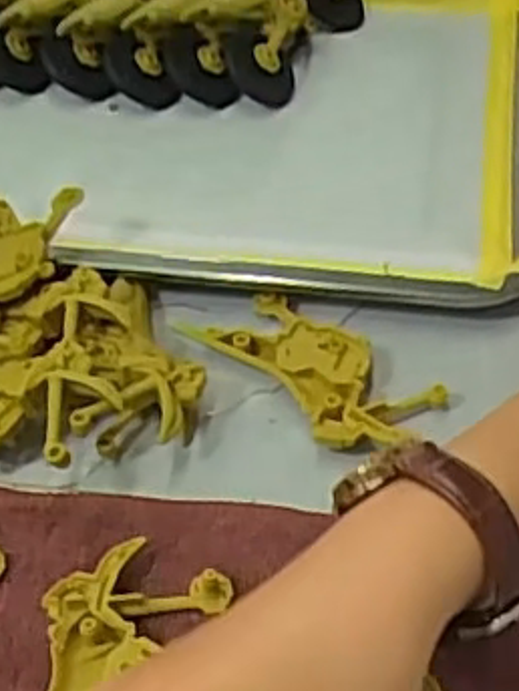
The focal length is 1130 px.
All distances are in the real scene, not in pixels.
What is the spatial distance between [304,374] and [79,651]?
141 mm

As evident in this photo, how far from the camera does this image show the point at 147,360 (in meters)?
0.412

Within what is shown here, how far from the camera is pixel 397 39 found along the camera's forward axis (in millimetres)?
597

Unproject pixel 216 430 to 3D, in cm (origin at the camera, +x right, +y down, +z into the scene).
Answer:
(-1.6, 3.2, 42.1)

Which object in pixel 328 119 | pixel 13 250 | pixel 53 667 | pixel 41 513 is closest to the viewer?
pixel 53 667

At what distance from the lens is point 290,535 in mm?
377

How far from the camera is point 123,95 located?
55.1cm

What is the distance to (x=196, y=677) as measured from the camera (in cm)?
24.2

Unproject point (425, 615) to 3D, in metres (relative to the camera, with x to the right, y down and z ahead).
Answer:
(0.038, 0.062, 0.252)

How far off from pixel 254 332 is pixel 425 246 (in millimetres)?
93

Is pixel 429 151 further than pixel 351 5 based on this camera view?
No

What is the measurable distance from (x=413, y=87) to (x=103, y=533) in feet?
0.984

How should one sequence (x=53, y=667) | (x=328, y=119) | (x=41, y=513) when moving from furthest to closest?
1. (x=328, y=119)
2. (x=41, y=513)
3. (x=53, y=667)

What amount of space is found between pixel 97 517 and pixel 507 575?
6.33 inches

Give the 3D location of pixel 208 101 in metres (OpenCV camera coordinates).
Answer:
(-0.024, -0.114, 0.554)

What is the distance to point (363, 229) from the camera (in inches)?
19.61

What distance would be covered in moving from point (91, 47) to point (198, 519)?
0.267m

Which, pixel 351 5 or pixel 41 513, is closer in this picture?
pixel 41 513

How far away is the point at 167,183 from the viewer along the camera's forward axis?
0.516 m

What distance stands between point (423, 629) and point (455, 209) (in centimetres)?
29.3

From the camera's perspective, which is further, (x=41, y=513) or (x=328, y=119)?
(x=328, y=119)

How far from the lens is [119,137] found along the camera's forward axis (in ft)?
1.782

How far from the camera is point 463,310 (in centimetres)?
45.5
